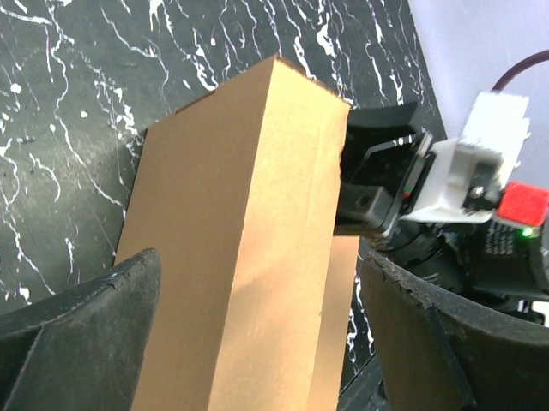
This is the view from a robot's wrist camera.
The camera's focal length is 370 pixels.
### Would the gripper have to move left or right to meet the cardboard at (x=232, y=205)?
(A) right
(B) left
B

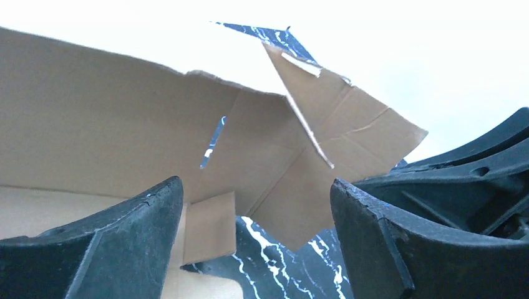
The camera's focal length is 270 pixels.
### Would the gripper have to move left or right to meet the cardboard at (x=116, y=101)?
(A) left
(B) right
A

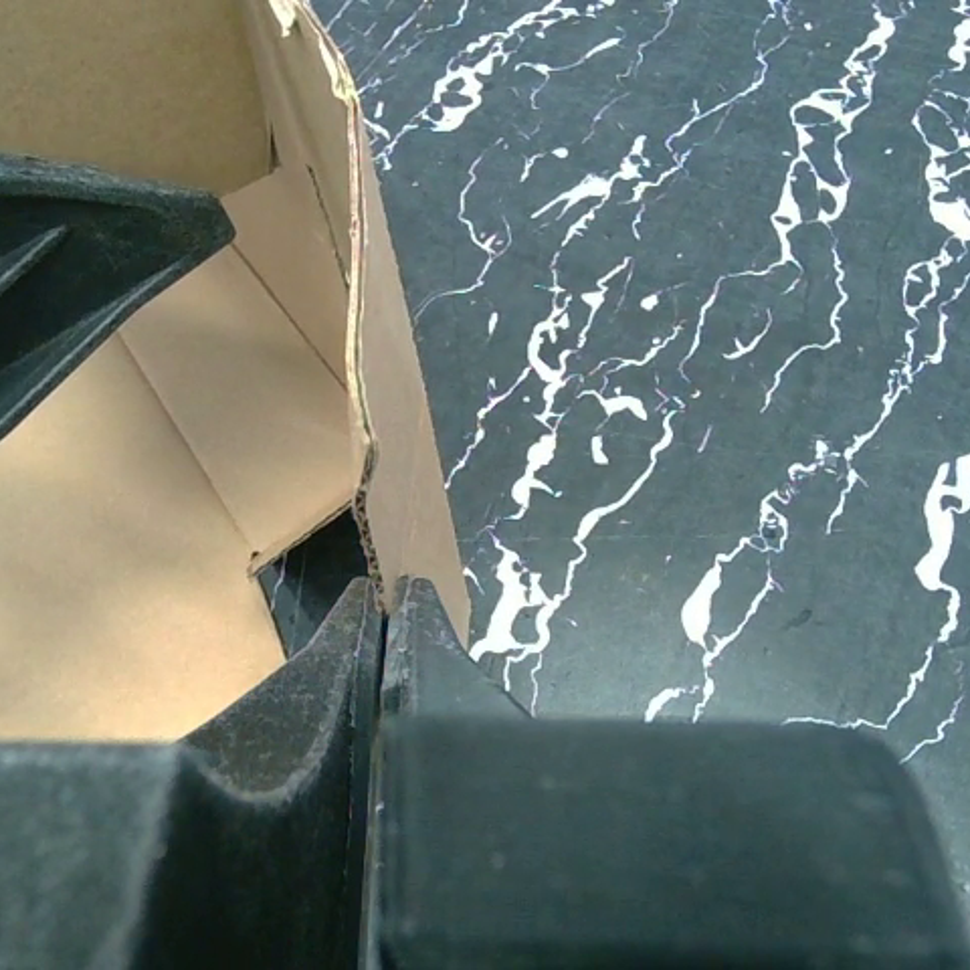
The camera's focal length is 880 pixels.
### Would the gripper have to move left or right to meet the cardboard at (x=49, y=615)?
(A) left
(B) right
A

